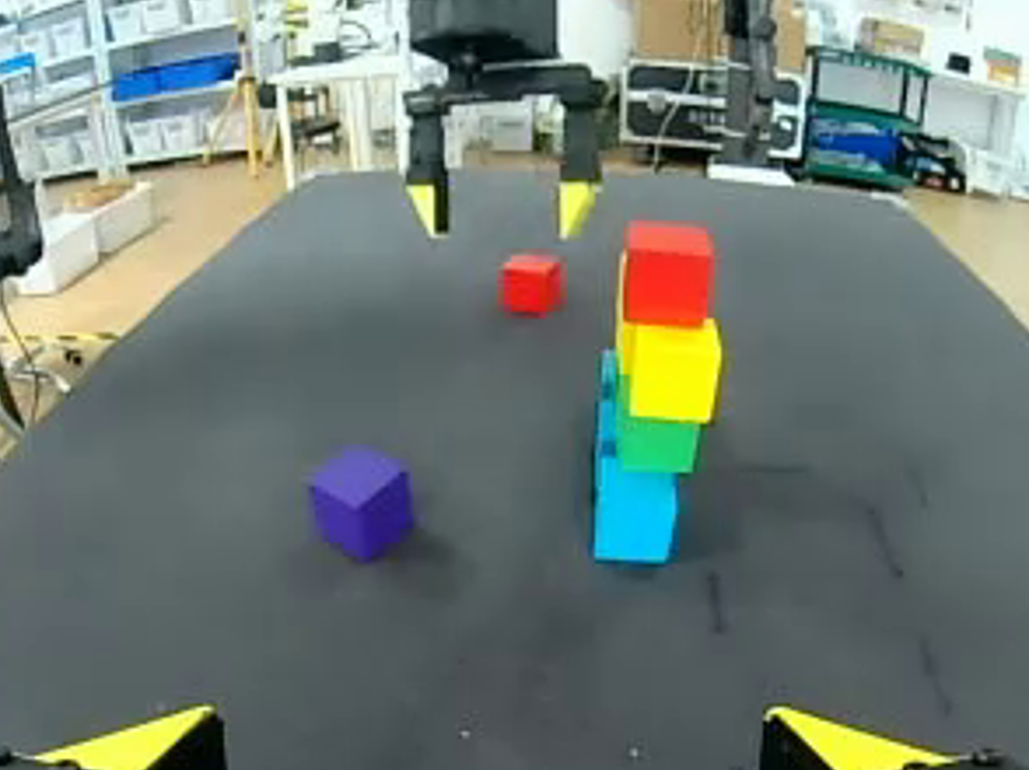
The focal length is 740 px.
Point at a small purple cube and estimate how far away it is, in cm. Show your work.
Location: (362, 495)
Edge pixels: (334, 461), (395, 542)
Size in the image = sqrt((395 - 334)**2 + (542 - 461)**2) = 101 px
True size ~ 4.1 cm
Distance from the camera = focal length * true size / size in the image = 740 * 4.1 / 101 = 30.0 cm
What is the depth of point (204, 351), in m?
0.446
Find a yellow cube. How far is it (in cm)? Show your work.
Location: (680, 362)
Edge pixels: (624, 371), (719, 371)
Size in the image = 719 - 624 = 95 px
True size ~ 3.4 cm
Distance from the camera = focal length * true size / size in the image = 740 * 3.4 / 95 = 26.5 cm
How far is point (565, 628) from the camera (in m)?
0.266
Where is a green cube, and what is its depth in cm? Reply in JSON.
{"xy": [663, 449], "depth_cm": 27.2}
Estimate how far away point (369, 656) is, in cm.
25.6
